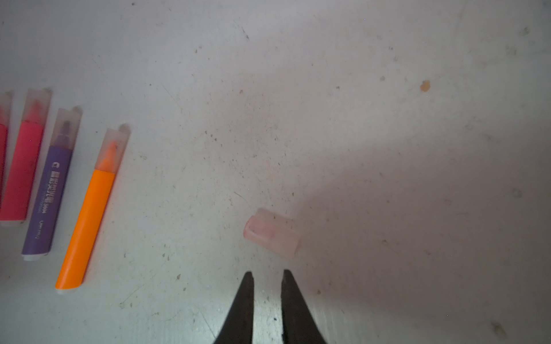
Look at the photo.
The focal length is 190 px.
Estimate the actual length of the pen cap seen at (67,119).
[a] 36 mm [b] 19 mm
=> [a]
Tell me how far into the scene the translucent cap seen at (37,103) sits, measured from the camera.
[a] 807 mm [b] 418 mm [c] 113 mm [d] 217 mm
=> [d]
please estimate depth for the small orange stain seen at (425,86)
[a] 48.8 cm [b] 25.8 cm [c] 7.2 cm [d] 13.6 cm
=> [d]
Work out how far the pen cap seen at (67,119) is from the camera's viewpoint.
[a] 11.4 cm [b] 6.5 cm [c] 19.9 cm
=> [c]
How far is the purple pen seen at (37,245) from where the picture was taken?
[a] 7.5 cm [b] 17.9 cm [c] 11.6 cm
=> [b]
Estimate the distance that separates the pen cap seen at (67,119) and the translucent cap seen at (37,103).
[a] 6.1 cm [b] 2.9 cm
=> [a]
